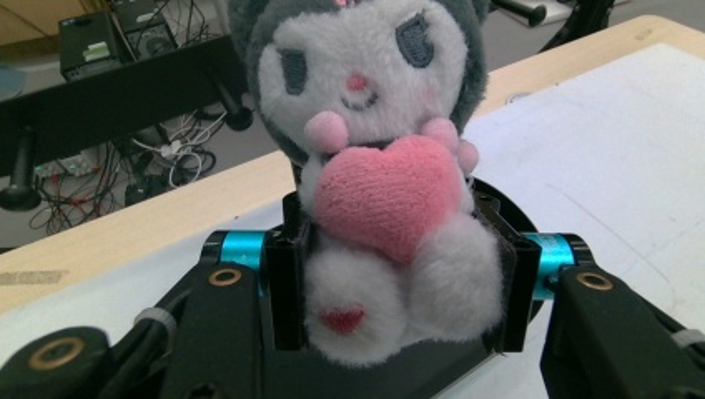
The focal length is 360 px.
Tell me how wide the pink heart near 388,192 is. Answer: Approx. 2.9cm
